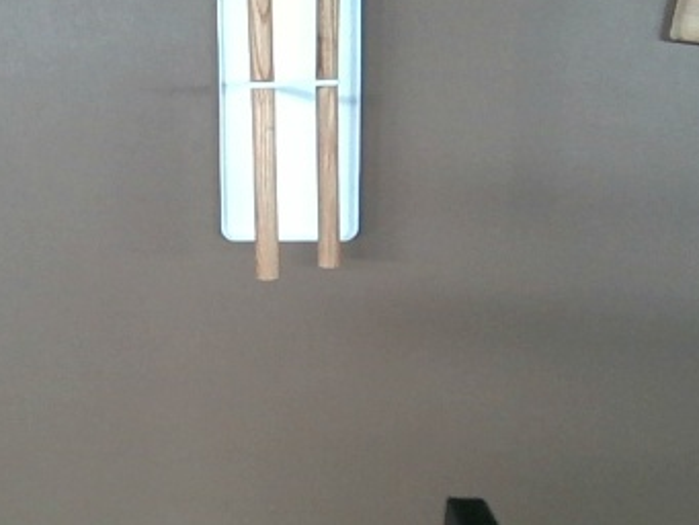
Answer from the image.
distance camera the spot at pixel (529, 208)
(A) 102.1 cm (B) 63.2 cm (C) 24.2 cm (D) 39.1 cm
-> (B) 63.2 cm
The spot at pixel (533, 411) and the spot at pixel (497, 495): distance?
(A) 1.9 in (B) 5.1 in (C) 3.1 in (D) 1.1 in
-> (C) 3.1 in
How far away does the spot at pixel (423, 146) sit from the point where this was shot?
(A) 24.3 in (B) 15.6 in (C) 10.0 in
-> (A) 24.3 in
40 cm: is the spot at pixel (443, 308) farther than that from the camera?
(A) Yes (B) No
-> (A) Yes
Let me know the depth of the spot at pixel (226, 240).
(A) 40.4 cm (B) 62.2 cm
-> (B) 62.2 cm
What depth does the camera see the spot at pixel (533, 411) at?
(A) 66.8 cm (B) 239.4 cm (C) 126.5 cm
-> (A) 66.8 cm
